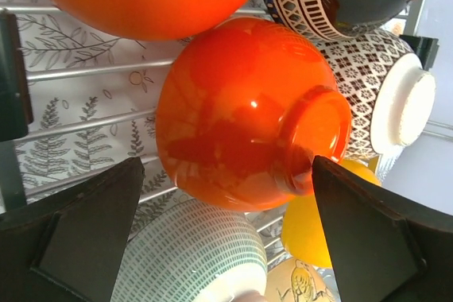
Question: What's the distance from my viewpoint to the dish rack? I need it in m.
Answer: ~0.17 metres

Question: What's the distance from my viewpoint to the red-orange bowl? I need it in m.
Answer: ~0.13 metres

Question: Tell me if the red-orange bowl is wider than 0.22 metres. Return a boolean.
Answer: False

